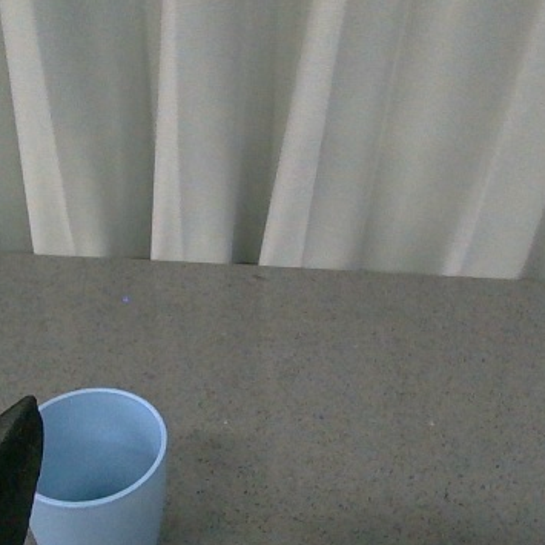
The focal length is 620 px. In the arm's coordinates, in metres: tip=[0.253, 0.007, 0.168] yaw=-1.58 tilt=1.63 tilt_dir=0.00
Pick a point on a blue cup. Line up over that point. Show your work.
Blue cup: pixel (99, 505)
Going straight down, the gripper lands: below the picture
Error right in the picture ~ -0.067 m
Error up in the picture ~ 0.125 m
Picture right, in the arm's axes = (cos(yaw), sin(yaw)) = (cos(-1.58), sin(-1.58)) = (-0.009, -1.000)
Picture up, in the arm's axes = (-sin(yaw), cos(yaw)) = (1.000, -0.009)
Move = error right * picture right + error up * picture up = -0.067 * (-0.009, -1.000) + 0.125 * (1.000, -0.009) = (0.126, 0.066) m
Goal = tip + move = (0.253, 0.007) + (0.126, 0.066) = (0.379, 0.073) m
Length of the move = sqrt(0.126**2 + 0.066**2) = 0.142 m
Already lined up (within 0.02 m)? 0.142 >= 0.02, so no
